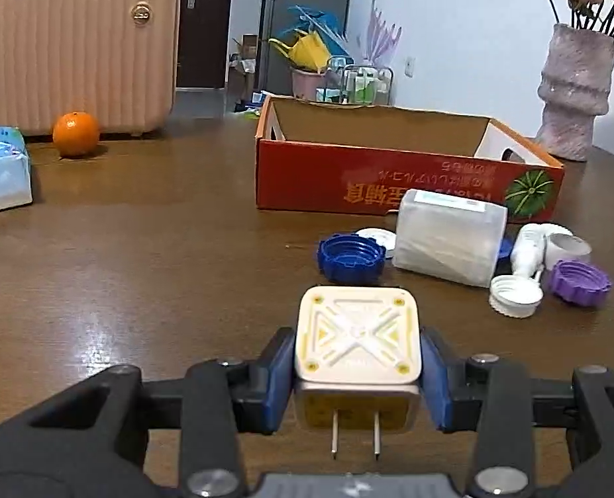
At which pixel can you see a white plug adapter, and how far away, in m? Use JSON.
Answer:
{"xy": [359, 338], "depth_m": 0.138}

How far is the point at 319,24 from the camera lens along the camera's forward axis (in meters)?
2.62

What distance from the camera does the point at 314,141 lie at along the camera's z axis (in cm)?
68.5

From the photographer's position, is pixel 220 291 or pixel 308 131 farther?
pixel 308 131

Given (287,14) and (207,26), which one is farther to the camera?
(207,26)

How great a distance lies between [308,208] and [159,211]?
14.7cm

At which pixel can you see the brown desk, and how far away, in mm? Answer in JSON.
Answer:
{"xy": [110, 278], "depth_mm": 360}

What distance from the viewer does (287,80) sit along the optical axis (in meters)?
3.17

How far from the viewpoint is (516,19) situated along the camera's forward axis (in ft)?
4.12

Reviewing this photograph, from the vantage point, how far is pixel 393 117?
2.221ft

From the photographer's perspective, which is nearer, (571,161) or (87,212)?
(87,212)

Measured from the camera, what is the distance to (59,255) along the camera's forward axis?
0.38 m

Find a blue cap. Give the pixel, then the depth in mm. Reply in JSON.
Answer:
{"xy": [352, 258], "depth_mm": 381}

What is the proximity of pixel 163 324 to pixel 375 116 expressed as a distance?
46.8cm

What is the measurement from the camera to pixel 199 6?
434.9 cm

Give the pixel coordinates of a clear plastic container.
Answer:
(452,235)

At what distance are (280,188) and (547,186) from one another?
28.7cm

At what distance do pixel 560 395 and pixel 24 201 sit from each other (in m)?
0.51

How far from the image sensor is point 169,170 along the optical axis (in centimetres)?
57.2

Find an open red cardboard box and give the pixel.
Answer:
[402,182]

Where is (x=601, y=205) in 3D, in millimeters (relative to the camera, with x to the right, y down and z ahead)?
(409, -56, 601)

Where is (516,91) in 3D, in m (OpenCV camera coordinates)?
(0.605, -0.457, 1.298)

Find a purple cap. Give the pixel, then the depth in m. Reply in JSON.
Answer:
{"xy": [581, 282], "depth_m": 0.366}
